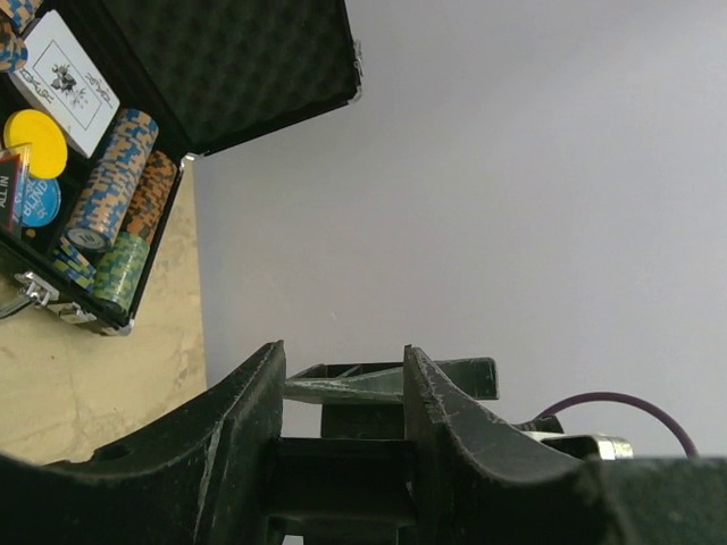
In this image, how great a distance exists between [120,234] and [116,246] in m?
0.01

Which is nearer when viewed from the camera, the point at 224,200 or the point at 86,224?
the point at 86,224

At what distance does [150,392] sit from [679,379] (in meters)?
0.60

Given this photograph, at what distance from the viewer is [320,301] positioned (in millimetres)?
636

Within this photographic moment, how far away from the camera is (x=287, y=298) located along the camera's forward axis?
2.114ft

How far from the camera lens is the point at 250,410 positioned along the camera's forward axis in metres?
0.10

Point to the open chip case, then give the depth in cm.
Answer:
(16, 125), 34.3 cm

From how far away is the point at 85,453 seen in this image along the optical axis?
42.8cm

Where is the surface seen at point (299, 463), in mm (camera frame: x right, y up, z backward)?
(-16, -48, -121)

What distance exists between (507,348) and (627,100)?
0.32 metres

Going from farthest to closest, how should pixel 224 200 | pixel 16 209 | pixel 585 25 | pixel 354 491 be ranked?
pixel 224 200
pixel 585 25
pixel 16 209
pixel 354 491

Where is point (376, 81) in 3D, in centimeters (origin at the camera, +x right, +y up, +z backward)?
(1.6, 23.7, -60.5)

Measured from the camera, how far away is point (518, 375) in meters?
0.59

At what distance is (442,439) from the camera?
79 mm

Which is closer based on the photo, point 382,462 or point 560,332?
point 382,462

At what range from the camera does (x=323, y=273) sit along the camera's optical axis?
0.63 m

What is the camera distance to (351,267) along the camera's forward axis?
0.63m

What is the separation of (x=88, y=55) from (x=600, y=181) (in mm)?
535
